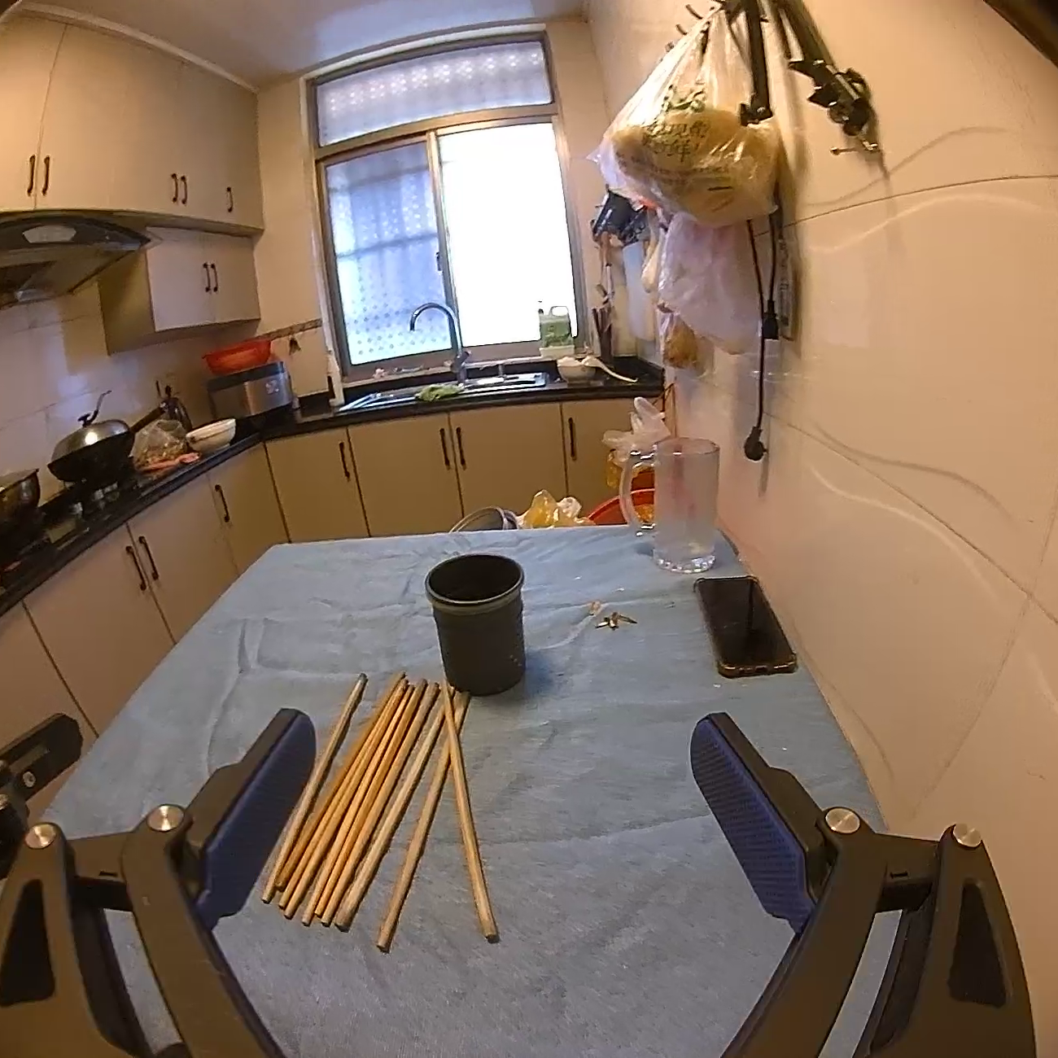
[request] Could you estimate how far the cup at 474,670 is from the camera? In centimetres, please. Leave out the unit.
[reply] 41.9
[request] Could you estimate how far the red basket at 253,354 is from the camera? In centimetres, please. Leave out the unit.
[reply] 182.9
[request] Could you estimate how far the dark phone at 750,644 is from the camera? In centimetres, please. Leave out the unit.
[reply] 43.6
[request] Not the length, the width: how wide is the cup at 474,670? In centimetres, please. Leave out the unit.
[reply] 7.1
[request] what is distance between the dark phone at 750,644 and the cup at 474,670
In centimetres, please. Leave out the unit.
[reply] 26.3
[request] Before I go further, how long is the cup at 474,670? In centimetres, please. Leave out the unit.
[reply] 12.5
